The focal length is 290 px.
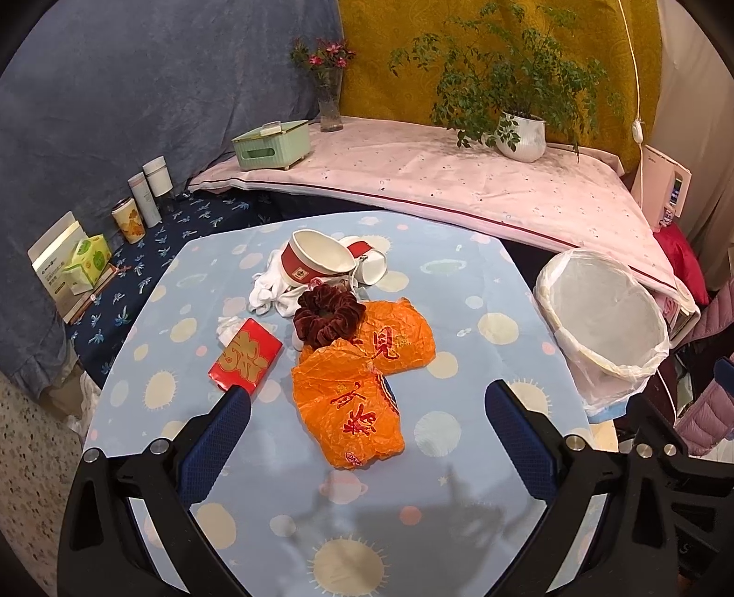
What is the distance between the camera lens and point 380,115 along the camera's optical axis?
1077mm

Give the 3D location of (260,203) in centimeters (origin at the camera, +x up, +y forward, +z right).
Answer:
(28.0, 77.4, -31.4)

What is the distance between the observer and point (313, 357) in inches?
10.28

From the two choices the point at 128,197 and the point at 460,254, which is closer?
the point at 460,254

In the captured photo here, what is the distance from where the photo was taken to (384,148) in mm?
767

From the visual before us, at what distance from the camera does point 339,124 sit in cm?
103.1

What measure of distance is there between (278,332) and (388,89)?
1.100 meters

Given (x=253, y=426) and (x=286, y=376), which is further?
(x=286, y=376)

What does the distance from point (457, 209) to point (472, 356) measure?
29.0cm

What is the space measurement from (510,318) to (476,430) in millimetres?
158

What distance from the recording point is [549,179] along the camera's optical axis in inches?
23.11

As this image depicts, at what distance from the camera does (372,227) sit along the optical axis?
0.510 metres

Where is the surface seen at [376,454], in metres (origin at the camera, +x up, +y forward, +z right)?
(-0.135, 0.224, 0.008)

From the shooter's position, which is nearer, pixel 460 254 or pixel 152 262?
pixel 460 254

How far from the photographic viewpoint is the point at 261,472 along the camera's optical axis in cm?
23.2

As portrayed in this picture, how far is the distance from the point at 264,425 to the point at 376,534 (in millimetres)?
159

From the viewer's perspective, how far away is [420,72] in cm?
82.7

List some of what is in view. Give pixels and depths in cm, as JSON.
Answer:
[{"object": "white-lined trash bin", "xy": [603, 319], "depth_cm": 41.7}, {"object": "dark red scrunchie", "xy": [327, 314], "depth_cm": 30.4}, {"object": "flower vase", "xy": [330, 102], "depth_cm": 96.3}, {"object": "tipped paper cup", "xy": [369, 265], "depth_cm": 39.1}, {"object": "green tissue box", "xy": [271, 146], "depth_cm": 63.4}, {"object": "pink-covered ledge", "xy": [435, 179], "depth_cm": 57.7}]
